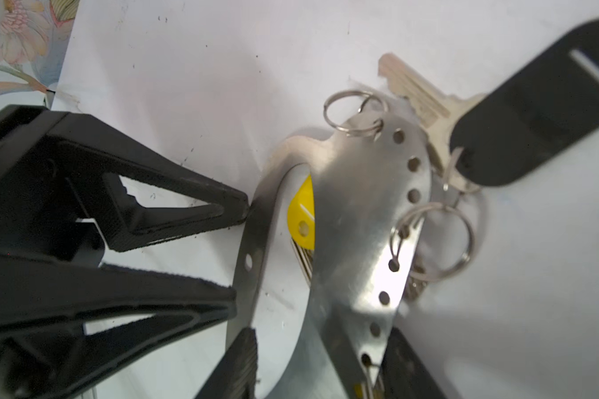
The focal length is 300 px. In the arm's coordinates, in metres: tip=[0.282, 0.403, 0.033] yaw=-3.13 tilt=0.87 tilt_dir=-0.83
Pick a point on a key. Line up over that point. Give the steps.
Key: pixel (440, 108)
Where the gripper would land: (336, 330)
Gap right in the picture ~ 0.038 m
Gap up in the picture ~ 0.069 m
Picture right, in the arm's axes = (cos(yaw), sin(yaw)) = (cos(-3.13), sin(-3.13)) = (-1.000, -0.012)
Picture up, in the arm's axes = (-sin(yaw), cos(yaw)) = (0.012, -1.000)
Move = gap right * picture right + gap up * picture up = 0.038 * (-1.000, -0.012) + 0.069 * (0.012, -1.000) = (-0.037, -0.069) m
Goal = tip + move = (0.282, 0.403) + (-0.037, -0.069) = (0.245, 0.334) m
Length of the move = sqrt((-0.037)**2 + (-0.069)**2) = 0.078 m
Lined up to begin with (within 0.02 m)? 0.078 >= 0.02, so no
